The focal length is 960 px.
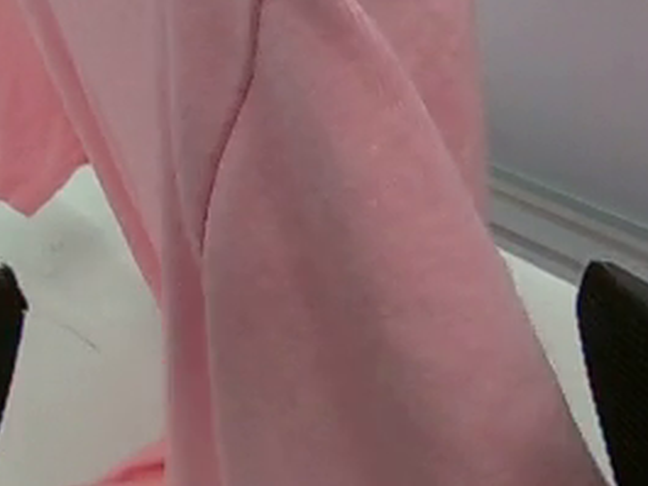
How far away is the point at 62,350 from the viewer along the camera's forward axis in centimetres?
58.8

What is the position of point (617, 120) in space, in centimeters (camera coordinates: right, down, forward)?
(18.4, -7.8, 60.0)

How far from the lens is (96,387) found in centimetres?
55.9

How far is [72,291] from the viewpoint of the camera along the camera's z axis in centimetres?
63.0

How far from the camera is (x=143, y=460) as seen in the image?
48.7 cm

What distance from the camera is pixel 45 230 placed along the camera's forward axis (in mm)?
686

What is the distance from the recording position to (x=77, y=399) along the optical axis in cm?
55.5

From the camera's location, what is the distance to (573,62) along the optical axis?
23.58 inches

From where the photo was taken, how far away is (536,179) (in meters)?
0.666

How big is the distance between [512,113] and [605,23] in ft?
0.364

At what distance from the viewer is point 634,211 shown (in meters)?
0.621

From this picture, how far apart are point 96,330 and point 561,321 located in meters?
0.280

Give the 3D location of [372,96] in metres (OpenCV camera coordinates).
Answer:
(0.006, -0.018, 0.113)

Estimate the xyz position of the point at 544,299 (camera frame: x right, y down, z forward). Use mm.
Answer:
(127, 32, 557)
